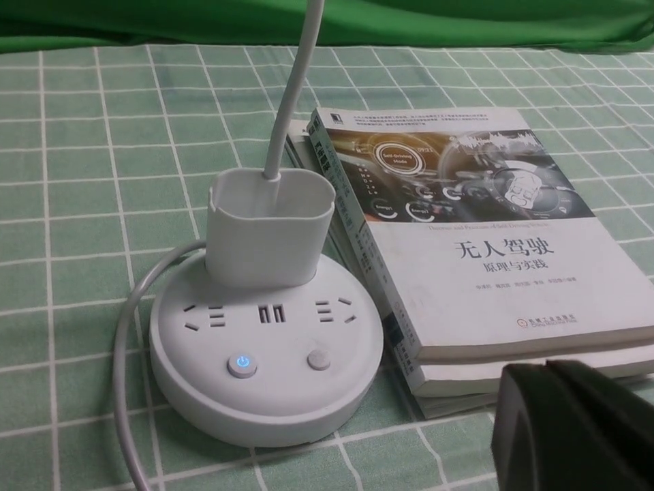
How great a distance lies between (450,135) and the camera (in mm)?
514

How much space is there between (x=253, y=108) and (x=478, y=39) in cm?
32.6

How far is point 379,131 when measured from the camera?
0.50 meters

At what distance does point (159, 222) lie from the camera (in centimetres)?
43.2

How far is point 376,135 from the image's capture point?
0.49 metres

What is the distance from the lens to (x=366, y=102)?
60.4 centimetres

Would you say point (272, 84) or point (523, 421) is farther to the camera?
point (272, 84)

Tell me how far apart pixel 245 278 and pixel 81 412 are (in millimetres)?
112

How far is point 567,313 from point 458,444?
10.9 centimetres

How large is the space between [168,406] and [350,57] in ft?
1.49

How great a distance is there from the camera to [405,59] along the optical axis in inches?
26.95

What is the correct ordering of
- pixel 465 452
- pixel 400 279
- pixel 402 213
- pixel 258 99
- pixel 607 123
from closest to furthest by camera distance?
pixel 465 452, pixel 400 279, pixel 402 213, pixel 258 99, pixel 607 123

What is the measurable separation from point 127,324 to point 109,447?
0.07m

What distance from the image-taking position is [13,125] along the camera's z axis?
18.92 inches

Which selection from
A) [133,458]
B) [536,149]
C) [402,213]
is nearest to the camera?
[133,458]

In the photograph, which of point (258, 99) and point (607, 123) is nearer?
point (258, 99)

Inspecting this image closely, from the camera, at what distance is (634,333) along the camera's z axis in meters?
0.39

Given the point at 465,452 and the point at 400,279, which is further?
the point at 400,279

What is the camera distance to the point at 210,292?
1.159 feet

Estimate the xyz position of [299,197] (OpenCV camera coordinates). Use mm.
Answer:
(-16, -28, 356)

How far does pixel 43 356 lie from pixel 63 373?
0.63 inches

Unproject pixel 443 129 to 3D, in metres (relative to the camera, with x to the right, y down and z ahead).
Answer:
(0.097, -0.096, 0.517)

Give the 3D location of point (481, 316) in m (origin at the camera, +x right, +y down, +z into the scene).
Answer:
(0.092, 0.042, 0.368)
